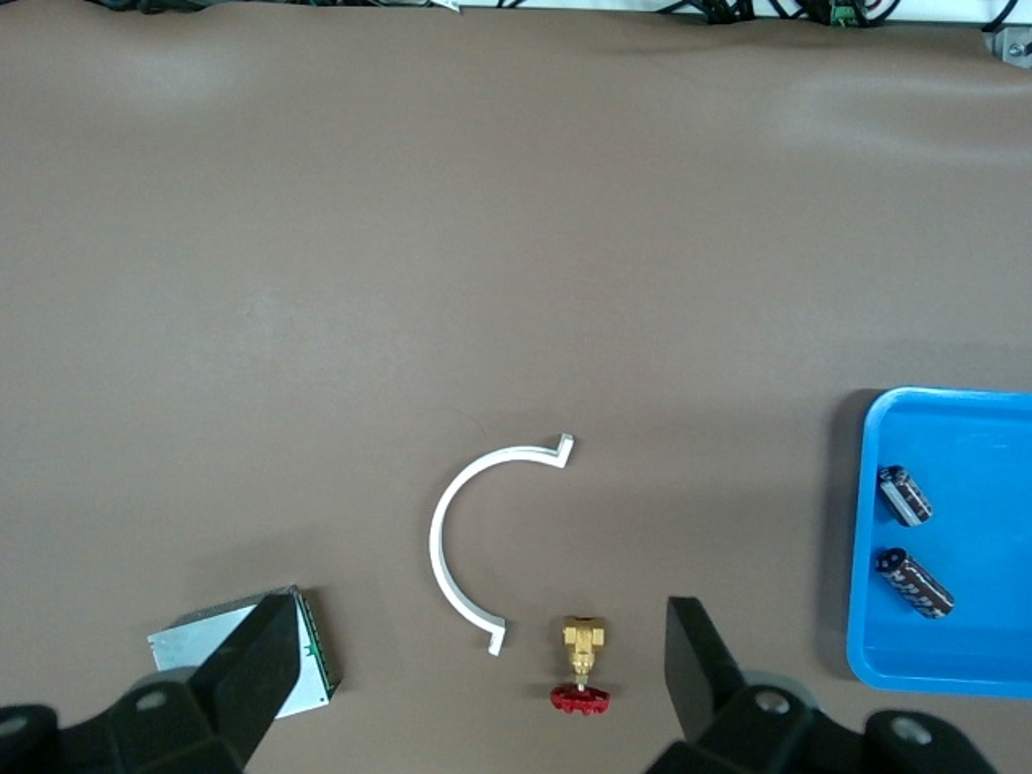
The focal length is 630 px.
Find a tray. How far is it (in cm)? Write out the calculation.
Position in the image: (961, 442)
Endpoints: (937, 690), (956, 391)
Apparent span = √((956 − 937)² + (690 − 391)²) = 300 px
True span ≈ 25.7 cm
Depth = focal length × true span ÷ apparent span = 630 × 25.7 ÷ 300 = 54.0 cm
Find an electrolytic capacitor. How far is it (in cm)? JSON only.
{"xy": [915, 584], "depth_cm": 52.8}
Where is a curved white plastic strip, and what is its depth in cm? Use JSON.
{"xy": [553, 458], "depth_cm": 53.8}
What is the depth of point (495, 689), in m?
0.56
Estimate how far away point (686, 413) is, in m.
0.56
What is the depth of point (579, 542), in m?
0.56
